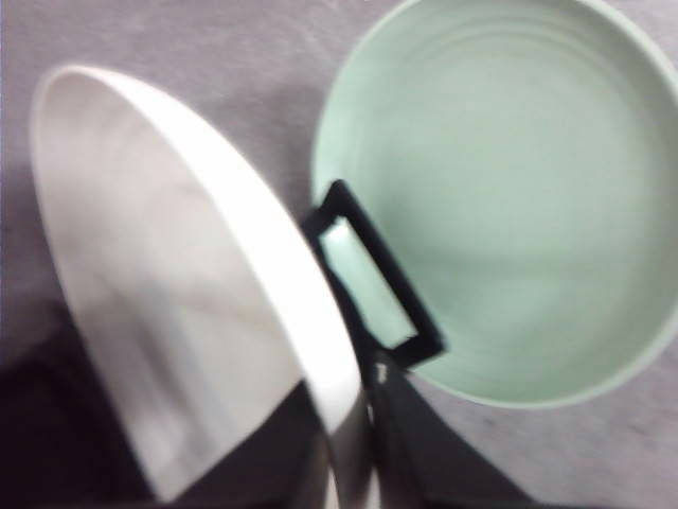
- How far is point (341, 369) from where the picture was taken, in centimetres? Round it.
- 10 cm
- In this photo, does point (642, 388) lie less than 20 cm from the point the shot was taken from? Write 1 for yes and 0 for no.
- 0
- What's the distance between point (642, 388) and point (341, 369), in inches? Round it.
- 13 in
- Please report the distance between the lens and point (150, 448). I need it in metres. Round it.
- 0.21 m
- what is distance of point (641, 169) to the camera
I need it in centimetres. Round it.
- 19 cm
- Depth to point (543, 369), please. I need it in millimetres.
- 235 mm
